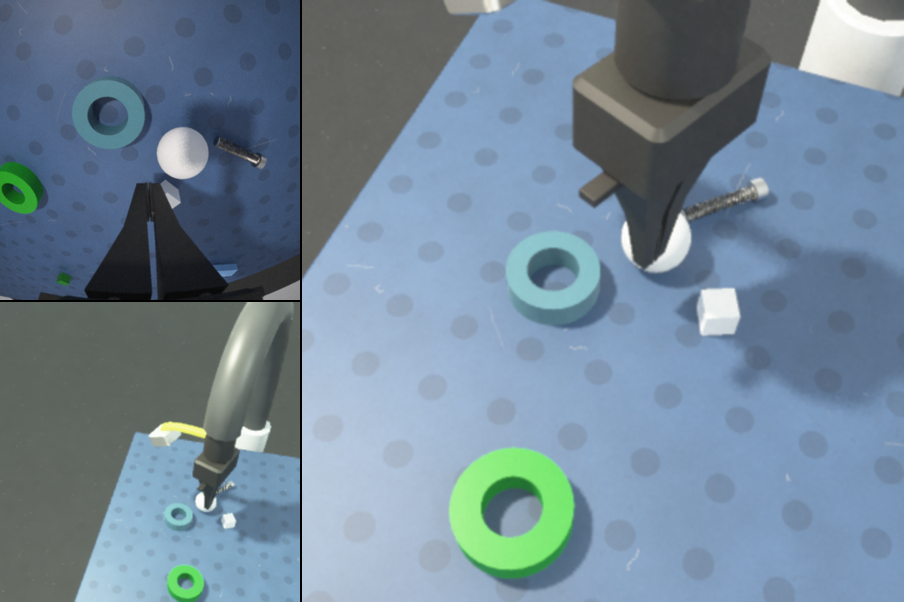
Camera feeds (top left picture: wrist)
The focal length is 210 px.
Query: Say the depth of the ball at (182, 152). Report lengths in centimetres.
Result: The depth is 14.9 cm.
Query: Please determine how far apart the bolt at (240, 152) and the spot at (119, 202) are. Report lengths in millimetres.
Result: Looks like 139 mm.
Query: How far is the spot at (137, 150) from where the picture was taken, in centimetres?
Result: Looks like 19.2 cm.
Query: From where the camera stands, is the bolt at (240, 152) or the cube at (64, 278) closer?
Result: That would be the bolt.
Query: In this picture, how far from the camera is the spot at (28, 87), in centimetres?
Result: It's 15.6 cm away.
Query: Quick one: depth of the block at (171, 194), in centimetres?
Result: Close to 19.7 cm.
